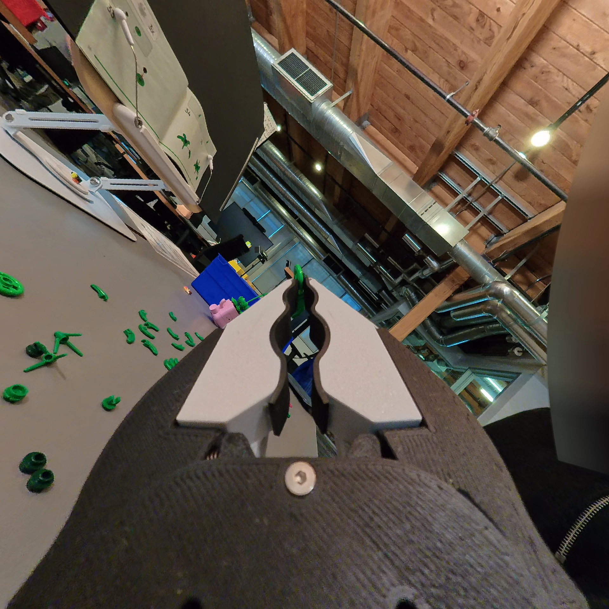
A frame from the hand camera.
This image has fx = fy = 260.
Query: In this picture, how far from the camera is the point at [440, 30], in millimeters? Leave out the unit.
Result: 2210
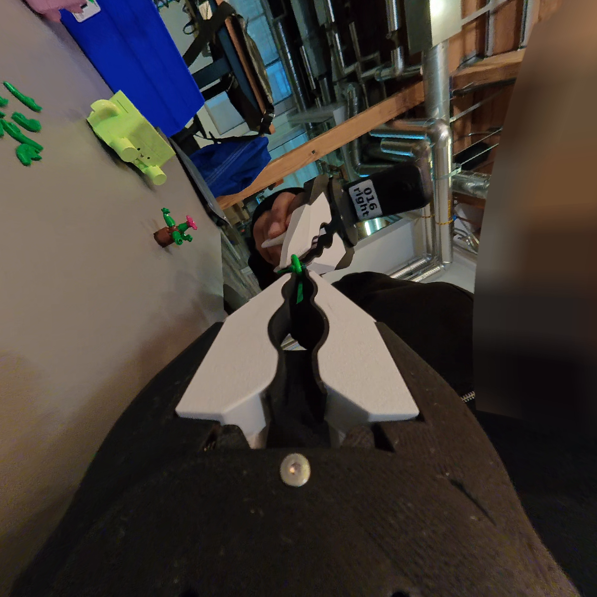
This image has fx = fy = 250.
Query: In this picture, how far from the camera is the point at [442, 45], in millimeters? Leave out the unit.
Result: 2069
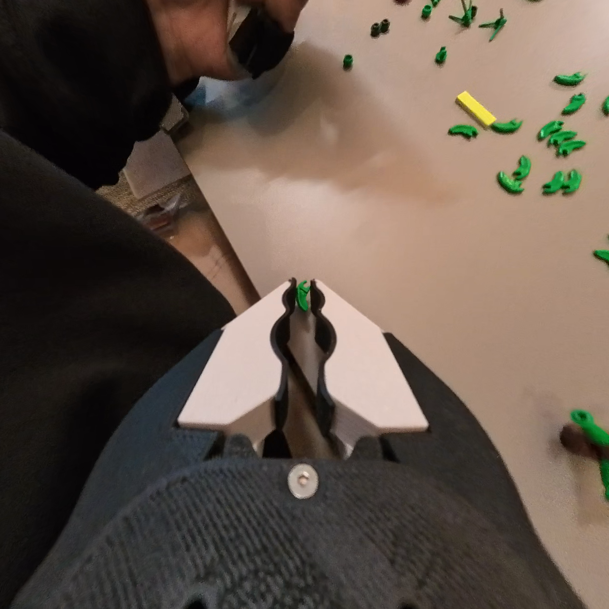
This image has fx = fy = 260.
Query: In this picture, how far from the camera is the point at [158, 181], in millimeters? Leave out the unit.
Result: 208
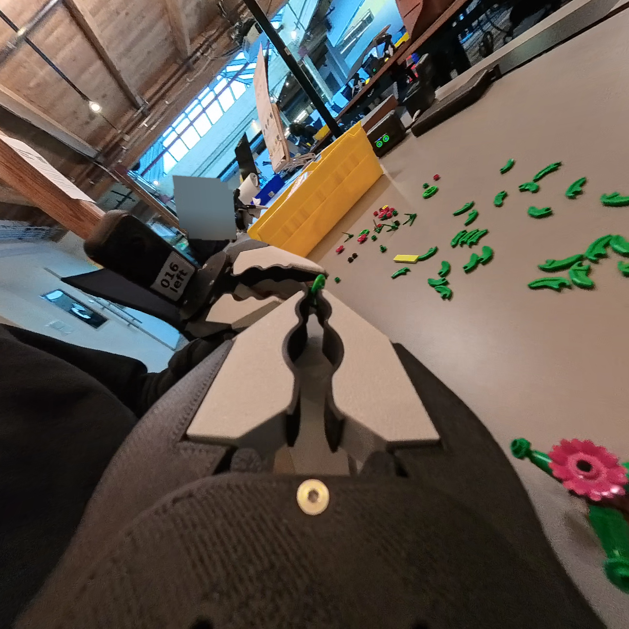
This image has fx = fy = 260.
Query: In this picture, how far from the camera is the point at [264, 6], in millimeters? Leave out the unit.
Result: 4767
